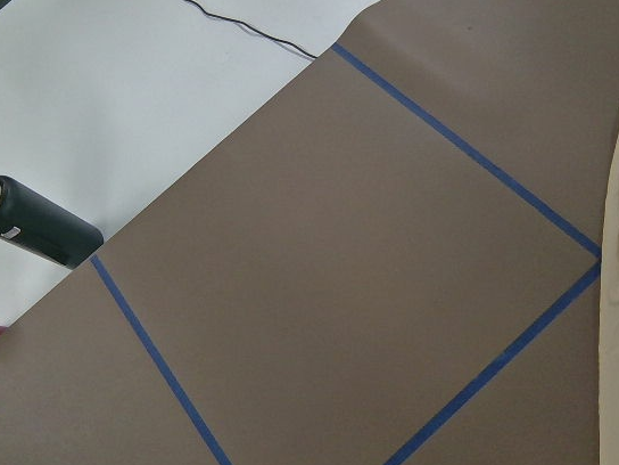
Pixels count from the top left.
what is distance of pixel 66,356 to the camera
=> approx. 60.8 centimetres
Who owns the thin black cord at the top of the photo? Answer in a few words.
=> Can't tell from the photo
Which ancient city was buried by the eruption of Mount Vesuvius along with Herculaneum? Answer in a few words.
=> Pompeii
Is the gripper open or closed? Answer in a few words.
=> Can't tell, no gripper clearly visible
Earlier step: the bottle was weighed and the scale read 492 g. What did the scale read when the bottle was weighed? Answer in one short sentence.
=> The scale read 492 g.
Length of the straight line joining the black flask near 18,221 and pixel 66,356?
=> approx. 17.0 centimetres
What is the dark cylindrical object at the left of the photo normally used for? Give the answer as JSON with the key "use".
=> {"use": "holding drinks"}
